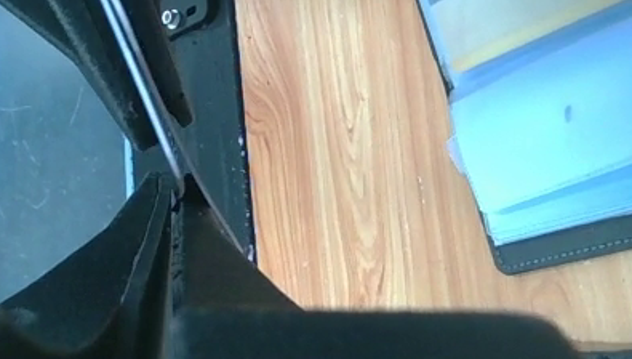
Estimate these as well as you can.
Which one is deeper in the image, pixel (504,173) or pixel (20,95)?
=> Pixel (20,95)
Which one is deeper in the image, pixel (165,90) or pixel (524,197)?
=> Pixel (524,197)
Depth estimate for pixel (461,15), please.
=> 31.8 cm
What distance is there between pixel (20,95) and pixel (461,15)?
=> 48.4 cm
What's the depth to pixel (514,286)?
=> 31.4 cm
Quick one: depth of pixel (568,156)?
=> 27.9 cm
